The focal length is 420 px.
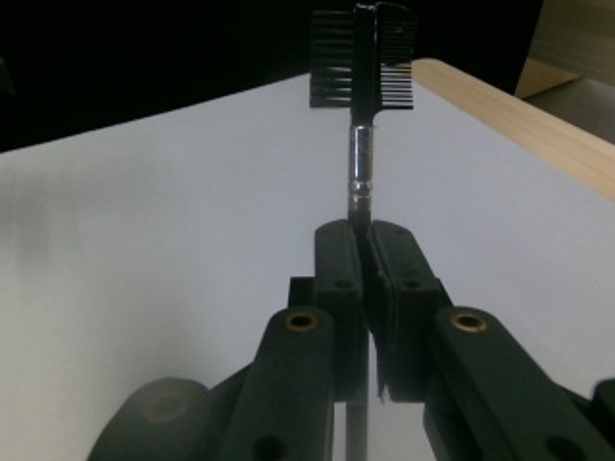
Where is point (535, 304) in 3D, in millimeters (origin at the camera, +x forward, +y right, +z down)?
(243, 136, 44)

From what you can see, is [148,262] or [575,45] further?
[575,45]

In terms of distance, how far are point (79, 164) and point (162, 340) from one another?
259mm

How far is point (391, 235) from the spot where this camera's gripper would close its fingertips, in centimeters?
2.1

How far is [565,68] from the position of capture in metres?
1.362

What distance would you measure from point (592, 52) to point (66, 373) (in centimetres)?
159.2

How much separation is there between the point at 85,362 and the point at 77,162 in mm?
255

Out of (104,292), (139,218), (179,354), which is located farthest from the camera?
(139,218)

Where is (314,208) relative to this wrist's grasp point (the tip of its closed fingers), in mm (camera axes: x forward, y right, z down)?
(221, -7, -24)

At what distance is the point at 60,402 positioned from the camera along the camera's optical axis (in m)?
0.234

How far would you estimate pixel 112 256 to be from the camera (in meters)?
0.318

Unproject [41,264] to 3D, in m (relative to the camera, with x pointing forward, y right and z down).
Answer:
(0.320, -0.200, 0.025)

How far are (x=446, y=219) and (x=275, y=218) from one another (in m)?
0.130

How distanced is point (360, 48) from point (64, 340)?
10.38 inches

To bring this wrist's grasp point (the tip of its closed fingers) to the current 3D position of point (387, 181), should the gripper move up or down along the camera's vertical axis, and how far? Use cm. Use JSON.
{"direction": "up", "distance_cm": 4.7}

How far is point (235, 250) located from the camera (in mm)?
308

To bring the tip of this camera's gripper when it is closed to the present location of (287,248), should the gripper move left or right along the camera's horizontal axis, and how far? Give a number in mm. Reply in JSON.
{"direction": "left", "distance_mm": 27}

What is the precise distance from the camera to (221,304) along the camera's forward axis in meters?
0.272

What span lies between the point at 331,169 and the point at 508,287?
0.178 meters

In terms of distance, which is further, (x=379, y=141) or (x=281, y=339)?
(x=379, y=141)

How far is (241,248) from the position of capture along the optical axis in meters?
0.308

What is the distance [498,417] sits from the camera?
1.87 inches

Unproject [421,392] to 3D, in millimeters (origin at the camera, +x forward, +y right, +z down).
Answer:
(76, 21, 30)

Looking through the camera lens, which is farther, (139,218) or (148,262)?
(139,218)

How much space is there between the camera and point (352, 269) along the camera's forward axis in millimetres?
81

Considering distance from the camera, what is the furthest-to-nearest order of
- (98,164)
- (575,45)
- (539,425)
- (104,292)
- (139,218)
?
(575,45) > (98,164) > (139,218) > (104,292) > (539,425)

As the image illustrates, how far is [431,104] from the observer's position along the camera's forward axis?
1.436 ft
